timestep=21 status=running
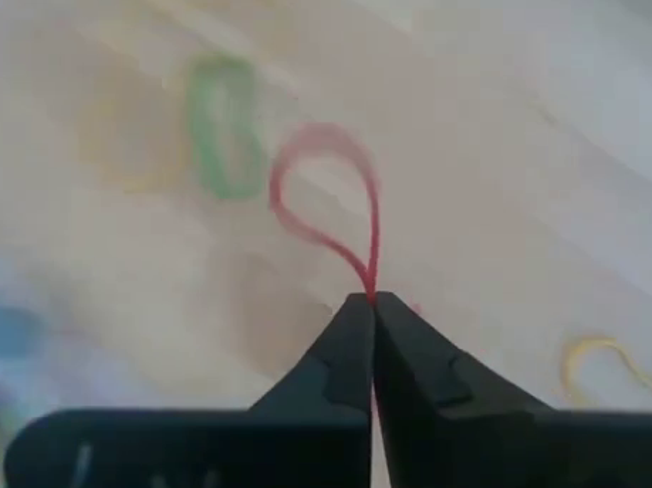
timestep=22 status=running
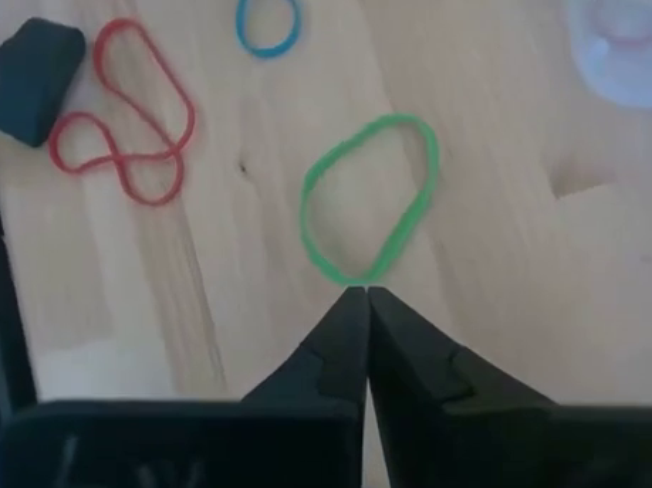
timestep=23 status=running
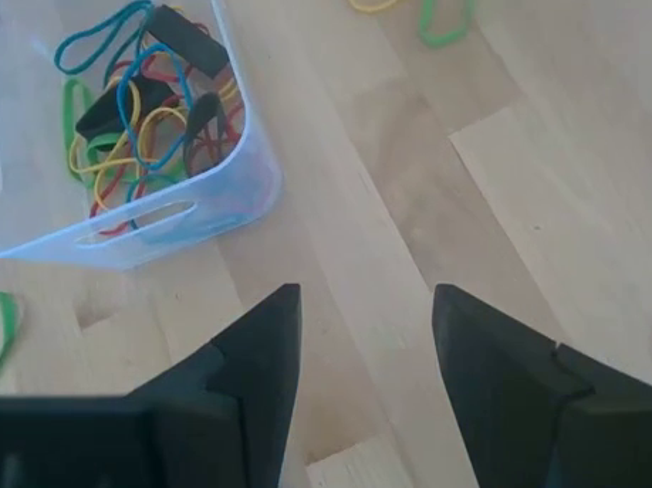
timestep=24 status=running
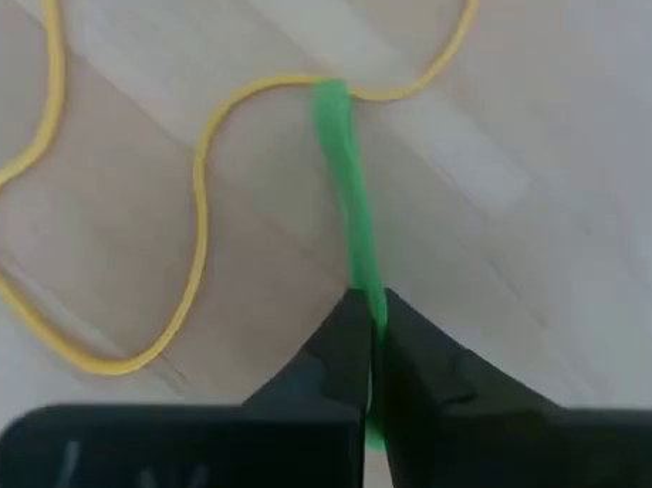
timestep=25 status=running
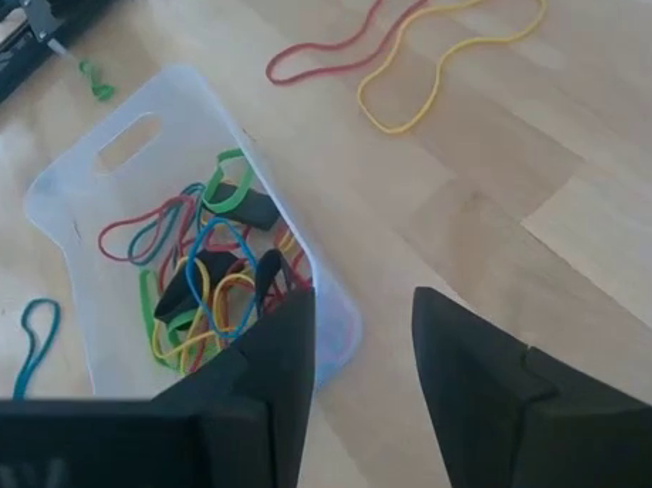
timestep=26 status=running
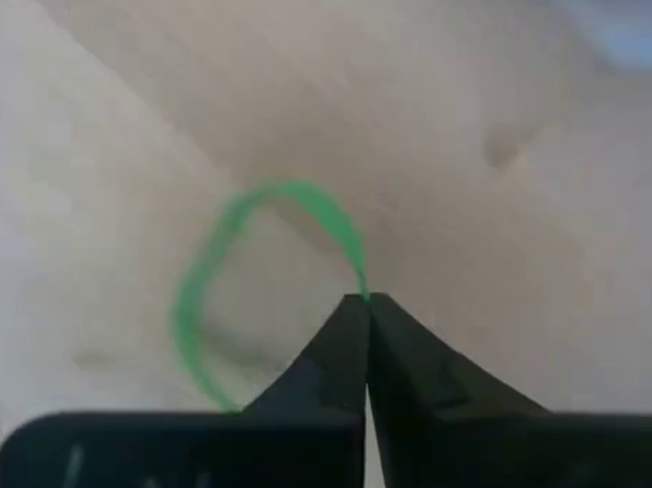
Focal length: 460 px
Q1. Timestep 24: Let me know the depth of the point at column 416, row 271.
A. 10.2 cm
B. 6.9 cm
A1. A. 10.2 cm

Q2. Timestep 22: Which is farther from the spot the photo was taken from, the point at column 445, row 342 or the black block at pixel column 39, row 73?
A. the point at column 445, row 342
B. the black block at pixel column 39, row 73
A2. B. the black block at pixel column 39, row 73

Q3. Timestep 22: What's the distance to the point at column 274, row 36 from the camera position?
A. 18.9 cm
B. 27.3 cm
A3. A. 18.9 cm

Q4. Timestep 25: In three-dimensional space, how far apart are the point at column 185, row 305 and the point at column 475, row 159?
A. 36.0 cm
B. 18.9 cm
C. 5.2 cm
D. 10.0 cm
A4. B. 18.9 cm

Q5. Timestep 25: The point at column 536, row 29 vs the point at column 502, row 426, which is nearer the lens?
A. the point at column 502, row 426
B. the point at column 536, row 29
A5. A. the point at column 502, row 426

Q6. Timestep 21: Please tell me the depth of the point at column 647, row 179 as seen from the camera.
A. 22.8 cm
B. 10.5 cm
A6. A. 22.8 cm

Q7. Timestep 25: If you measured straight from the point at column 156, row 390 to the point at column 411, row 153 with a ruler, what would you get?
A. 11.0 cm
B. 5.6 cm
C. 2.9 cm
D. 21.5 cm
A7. D. 21.5 cm

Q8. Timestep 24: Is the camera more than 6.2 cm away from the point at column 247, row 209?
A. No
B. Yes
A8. B. Yes

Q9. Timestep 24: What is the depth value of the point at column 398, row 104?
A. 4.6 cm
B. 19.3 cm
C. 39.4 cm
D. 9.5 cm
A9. D. 9.5 cm

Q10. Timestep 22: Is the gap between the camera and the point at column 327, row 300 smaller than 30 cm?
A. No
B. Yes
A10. B. Yes

